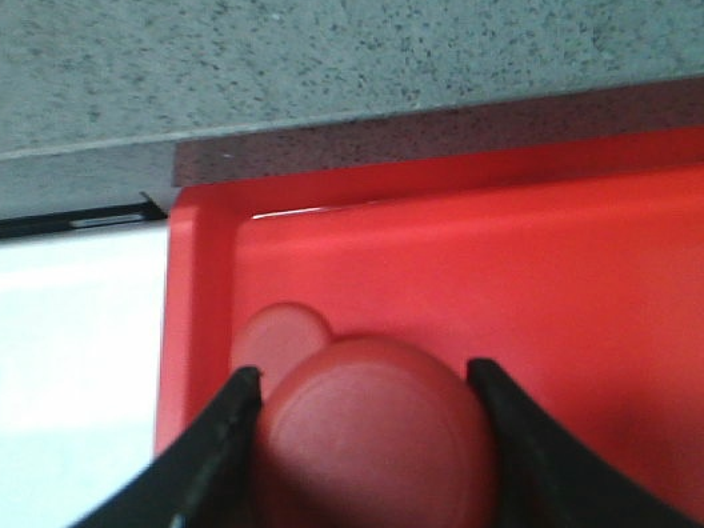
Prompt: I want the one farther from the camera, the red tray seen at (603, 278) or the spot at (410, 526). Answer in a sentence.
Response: In terms of distance to the camera, between the red tray seen at (603, 278) and the spot at (410, 526) the larger belongs to the red tray seen at (603, 278).

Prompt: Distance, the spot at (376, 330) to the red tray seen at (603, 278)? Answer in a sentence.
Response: Going straight from the spot at (376, 330) to the red tray seen at (603, 278) covers 10.8 centimetres.

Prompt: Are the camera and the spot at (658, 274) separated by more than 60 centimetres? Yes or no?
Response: no

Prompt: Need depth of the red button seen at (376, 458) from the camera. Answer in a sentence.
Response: The depth of the red button seen at (376, 458) is 8.7 centimetres.

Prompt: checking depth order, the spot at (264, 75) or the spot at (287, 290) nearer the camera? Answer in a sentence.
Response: In this photo, of the spot at (264, 75) and the spot at (287, 290), the one closer to the camera is the spot at (264, 75).

